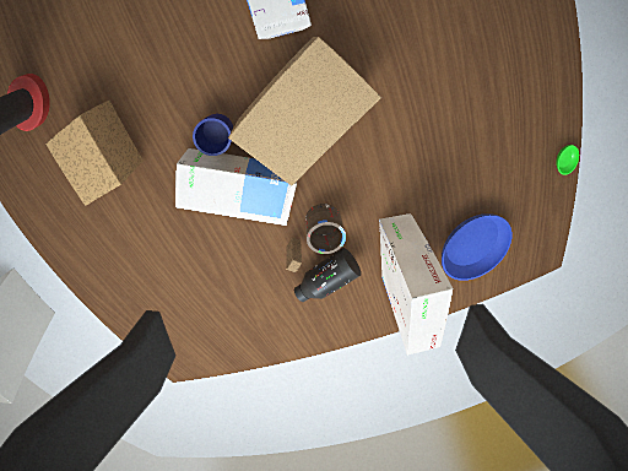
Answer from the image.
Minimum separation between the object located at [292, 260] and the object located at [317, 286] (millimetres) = 38
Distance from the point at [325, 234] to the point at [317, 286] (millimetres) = 85
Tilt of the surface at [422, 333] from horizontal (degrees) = 0
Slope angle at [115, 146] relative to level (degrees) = 90
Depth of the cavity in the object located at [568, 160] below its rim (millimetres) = 12
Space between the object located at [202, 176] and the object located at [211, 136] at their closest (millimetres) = 9
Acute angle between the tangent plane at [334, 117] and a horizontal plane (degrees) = 0
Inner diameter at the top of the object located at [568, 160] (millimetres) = 55
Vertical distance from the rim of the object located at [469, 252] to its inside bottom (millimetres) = 23
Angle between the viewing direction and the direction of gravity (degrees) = 36
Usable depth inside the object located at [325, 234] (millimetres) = 44
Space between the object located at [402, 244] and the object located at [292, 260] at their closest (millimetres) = 131
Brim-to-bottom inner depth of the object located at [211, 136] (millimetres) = 32
